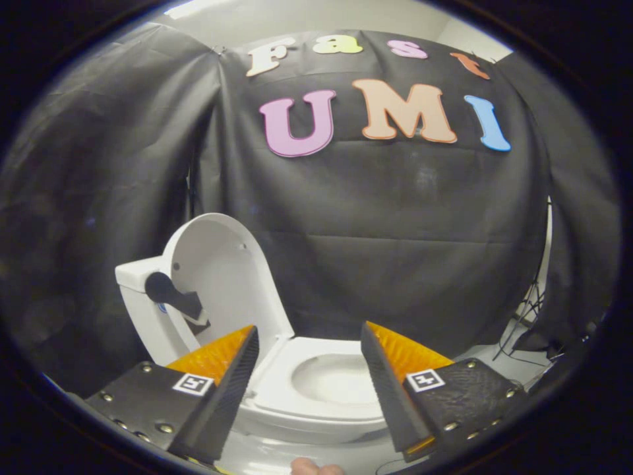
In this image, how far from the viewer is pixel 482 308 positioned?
623mm

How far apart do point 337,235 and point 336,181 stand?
0.215 metres

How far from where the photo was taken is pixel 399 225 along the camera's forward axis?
692 mm

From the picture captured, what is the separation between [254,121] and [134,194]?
59.0 centimetres

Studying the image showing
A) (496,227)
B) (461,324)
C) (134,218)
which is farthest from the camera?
(461,324)

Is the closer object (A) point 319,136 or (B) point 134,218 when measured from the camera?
(B) point 134,218

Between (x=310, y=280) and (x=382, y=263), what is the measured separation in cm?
27.3

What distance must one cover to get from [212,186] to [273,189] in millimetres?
240

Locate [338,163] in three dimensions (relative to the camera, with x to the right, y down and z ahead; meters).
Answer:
(0.079, -0.302, 0.723)

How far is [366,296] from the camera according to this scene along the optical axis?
0.740m

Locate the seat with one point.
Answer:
(280, 390)

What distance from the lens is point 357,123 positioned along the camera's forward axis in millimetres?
668

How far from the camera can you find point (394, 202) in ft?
2.266

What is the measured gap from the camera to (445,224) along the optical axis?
0.648 metres

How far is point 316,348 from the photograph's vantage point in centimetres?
54.6

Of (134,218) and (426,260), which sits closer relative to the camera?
(134,218)

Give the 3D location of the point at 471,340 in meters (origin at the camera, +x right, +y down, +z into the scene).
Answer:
(0.671, 0.490, 0.643)

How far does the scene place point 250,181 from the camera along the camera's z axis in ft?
2.681
